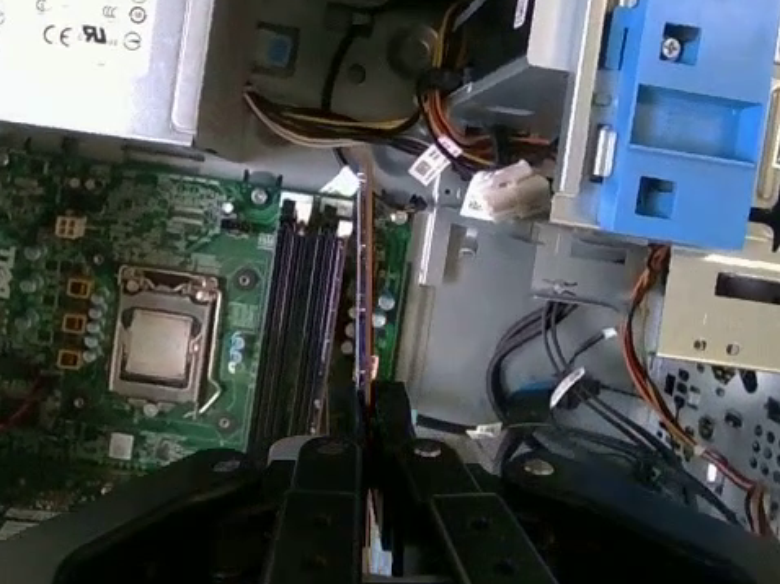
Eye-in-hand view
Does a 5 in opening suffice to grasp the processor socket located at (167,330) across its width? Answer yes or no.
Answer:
Yes
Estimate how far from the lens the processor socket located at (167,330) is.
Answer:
Its depth is about 326 mm.
